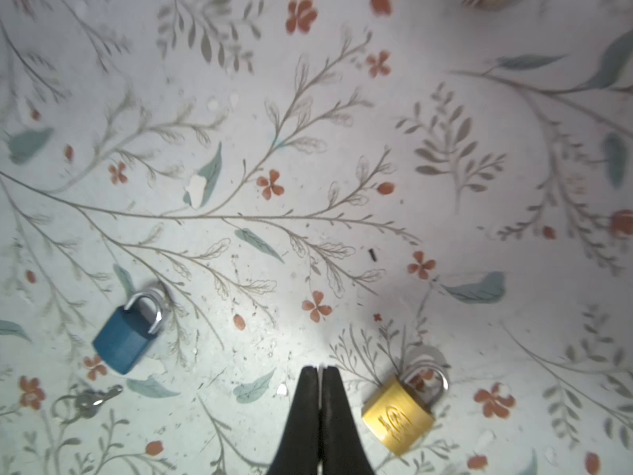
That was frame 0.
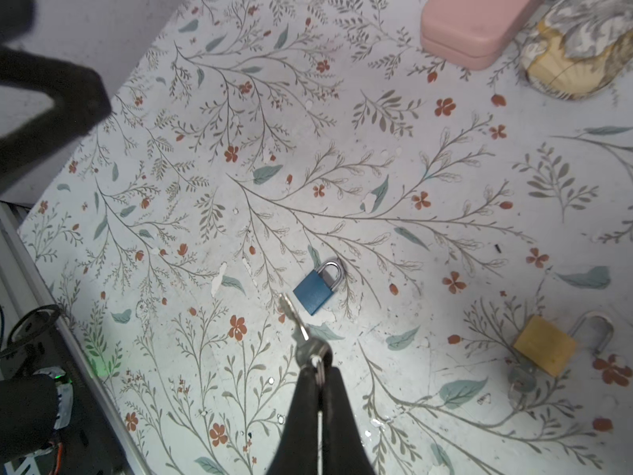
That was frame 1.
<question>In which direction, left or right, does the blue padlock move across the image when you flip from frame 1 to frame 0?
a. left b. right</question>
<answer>a.</answer>
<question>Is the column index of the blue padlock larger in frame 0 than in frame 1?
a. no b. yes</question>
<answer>a.</answer>
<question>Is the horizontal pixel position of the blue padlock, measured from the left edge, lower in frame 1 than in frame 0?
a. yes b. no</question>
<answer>b.</answer>
